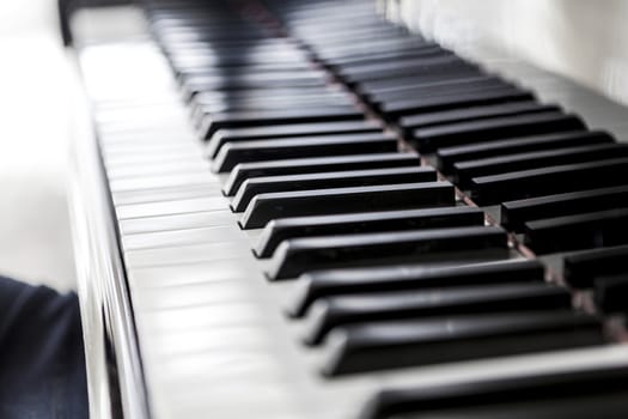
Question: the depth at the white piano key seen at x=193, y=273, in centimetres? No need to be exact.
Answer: 54

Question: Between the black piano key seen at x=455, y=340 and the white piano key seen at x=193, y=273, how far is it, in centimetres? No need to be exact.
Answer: 12

